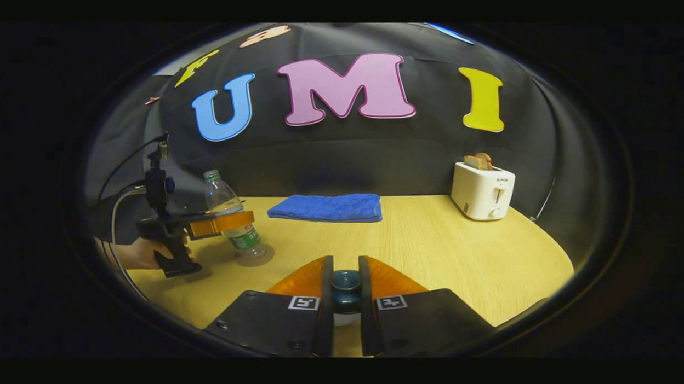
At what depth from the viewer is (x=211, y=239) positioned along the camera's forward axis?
37.3 cm

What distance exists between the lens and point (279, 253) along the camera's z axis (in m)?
0.332

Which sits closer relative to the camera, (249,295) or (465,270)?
(249,295)

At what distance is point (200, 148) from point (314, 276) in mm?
709

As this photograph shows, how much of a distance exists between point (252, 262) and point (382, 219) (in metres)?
0.338

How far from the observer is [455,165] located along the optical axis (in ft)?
1.633

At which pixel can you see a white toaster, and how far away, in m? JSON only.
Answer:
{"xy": [483, 190], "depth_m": 0.335}

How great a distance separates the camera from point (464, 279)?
0.204 m

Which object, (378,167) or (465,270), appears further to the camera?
(378,167)

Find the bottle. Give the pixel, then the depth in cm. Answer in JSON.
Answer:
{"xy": [246, 240], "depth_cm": 27.7}

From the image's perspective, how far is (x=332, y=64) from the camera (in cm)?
37.6

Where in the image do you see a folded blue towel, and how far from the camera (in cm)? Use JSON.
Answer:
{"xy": [326, 207], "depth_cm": 51.2}

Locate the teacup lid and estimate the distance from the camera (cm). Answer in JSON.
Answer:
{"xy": [345, 288], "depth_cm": 9.8}

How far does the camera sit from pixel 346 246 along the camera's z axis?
35.0cm

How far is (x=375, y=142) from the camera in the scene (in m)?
0.500

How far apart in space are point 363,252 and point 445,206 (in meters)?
0.341

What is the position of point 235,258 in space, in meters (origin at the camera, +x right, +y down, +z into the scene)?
(-0.234, 0.165, 0.308)

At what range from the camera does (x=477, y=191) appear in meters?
0.353

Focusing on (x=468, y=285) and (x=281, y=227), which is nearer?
(x=468, y=285)

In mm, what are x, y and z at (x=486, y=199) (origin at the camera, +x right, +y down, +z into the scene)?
(371, 19, 335)

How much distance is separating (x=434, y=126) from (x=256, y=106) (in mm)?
569

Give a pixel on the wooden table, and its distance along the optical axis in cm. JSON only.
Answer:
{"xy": [431, 250], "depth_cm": 30.2}
